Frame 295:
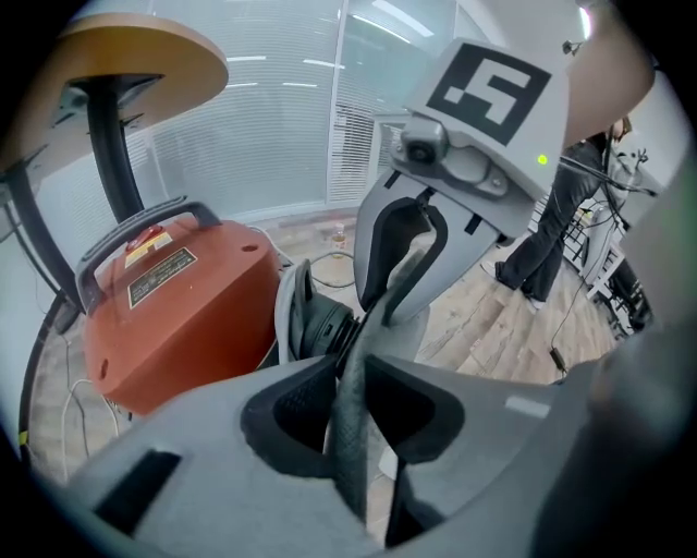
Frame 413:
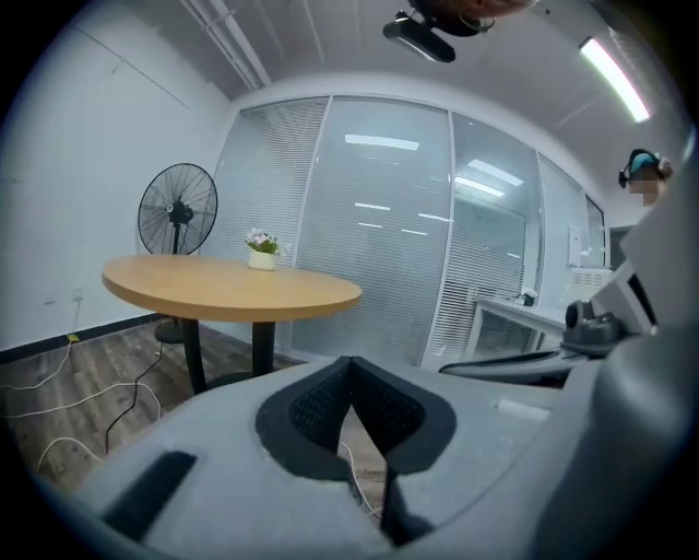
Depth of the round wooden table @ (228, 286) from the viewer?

32.3 cm from the camera.

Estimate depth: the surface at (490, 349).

Somewhere near 110.0 cm.

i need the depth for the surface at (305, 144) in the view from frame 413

Maybe 115.6 cm.

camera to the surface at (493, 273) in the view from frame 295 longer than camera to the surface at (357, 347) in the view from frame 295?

yes

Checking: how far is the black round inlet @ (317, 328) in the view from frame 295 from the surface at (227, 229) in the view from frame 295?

approx 12.1 cm

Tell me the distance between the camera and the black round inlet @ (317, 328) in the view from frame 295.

Depth: 11.4 cm.

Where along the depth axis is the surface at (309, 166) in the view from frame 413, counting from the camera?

Around 116.3 cm.

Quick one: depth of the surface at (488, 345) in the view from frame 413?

It's about 109.8 cm away.

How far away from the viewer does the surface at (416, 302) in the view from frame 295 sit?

About 10.9 cm from the camera.

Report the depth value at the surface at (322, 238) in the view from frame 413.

Roughly 119.2 cm from the viewpoint.

